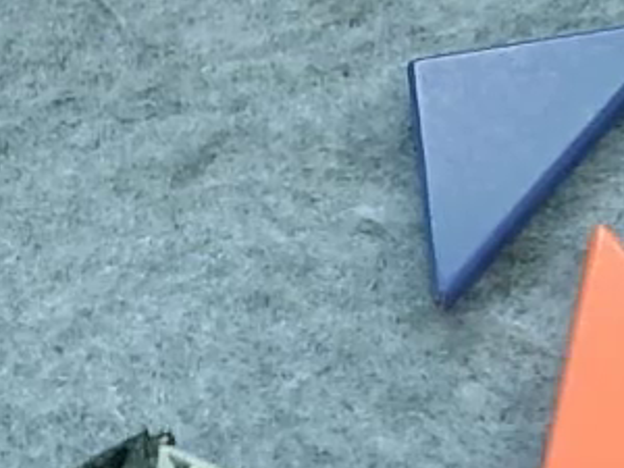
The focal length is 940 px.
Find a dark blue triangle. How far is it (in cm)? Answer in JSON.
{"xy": [510, 115], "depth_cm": 16.0}
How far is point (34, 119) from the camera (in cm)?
19.6
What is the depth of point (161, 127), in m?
0.19
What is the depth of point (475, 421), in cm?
15.3
